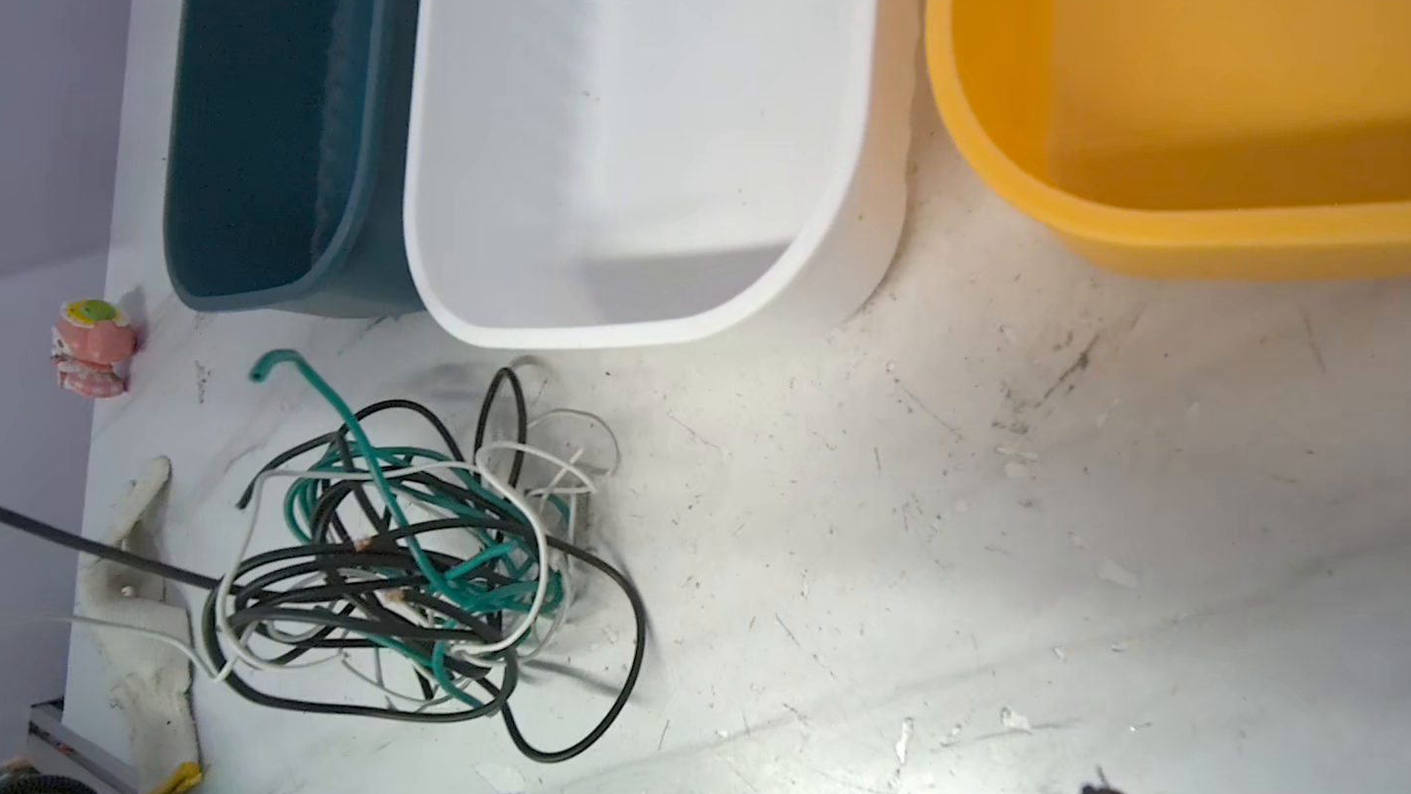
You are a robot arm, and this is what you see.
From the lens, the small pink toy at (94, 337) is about 44 centimetres away.
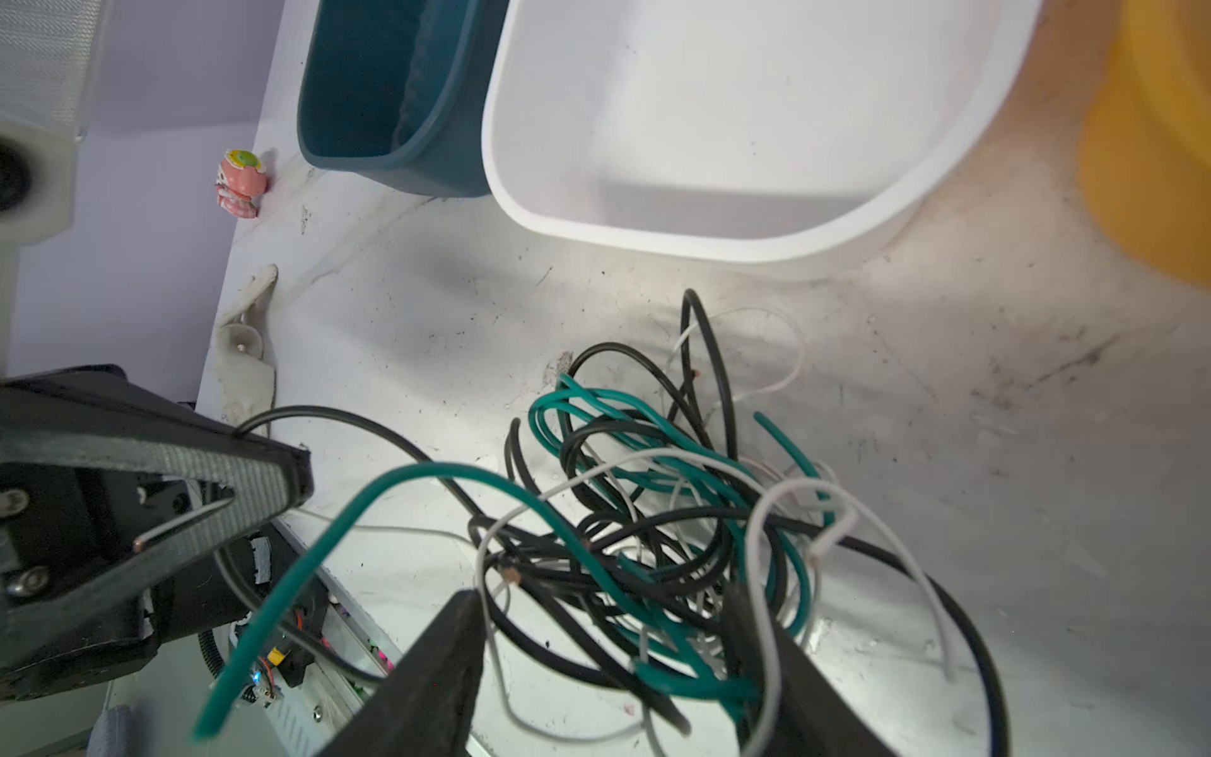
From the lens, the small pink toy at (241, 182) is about 42 centimetres away.
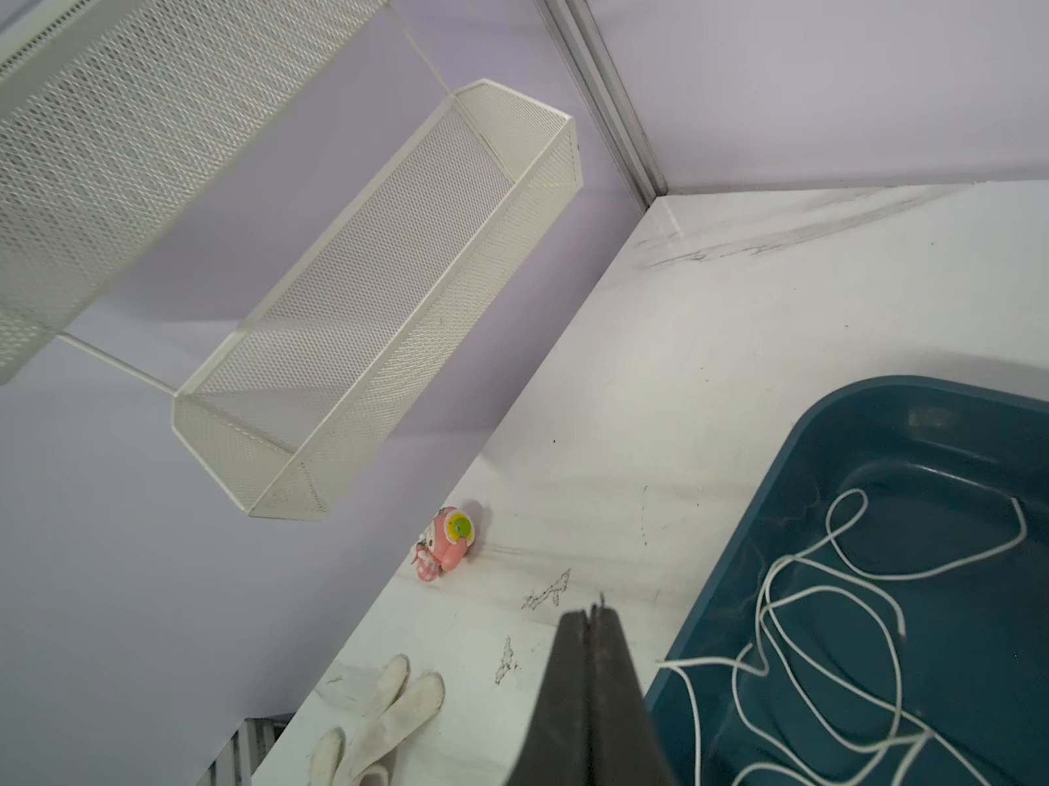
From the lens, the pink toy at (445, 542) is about 38 centimetres away.
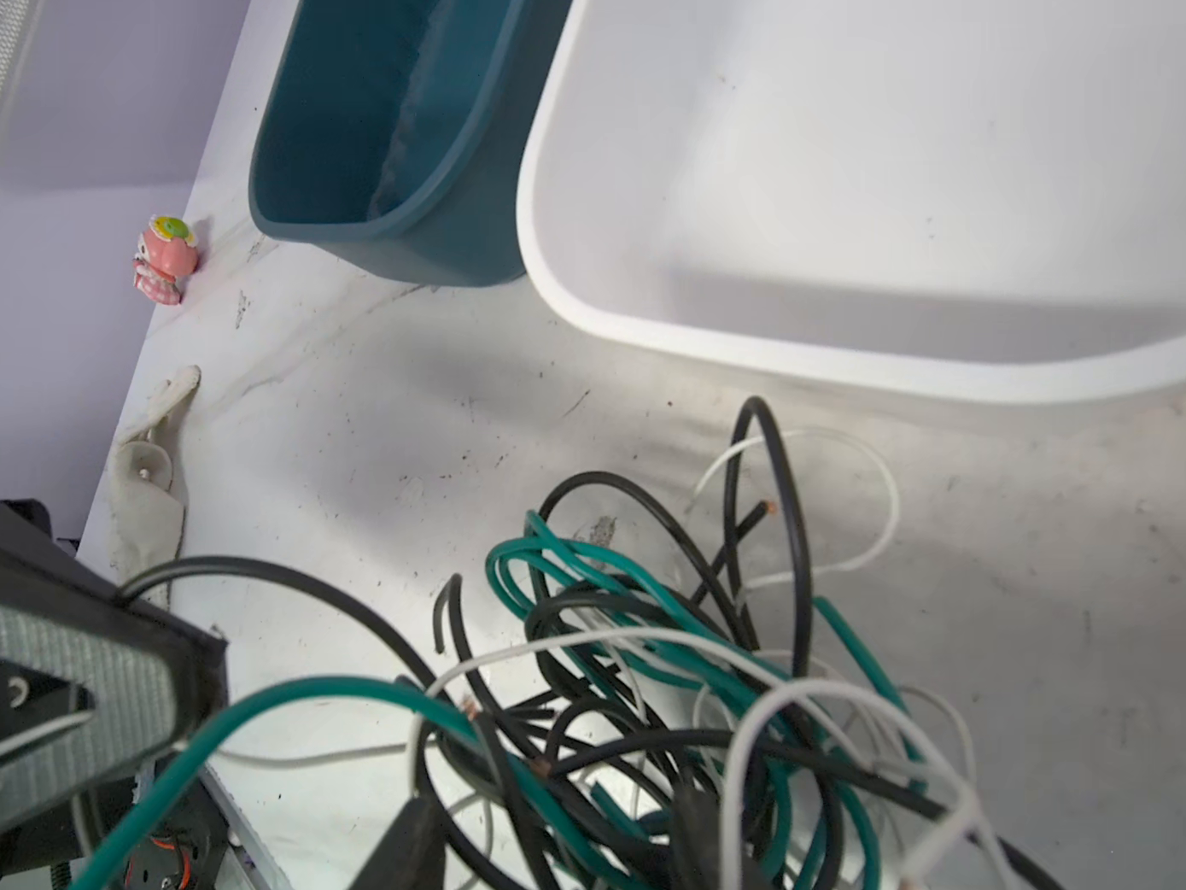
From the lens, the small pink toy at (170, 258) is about 44 centimetres away.
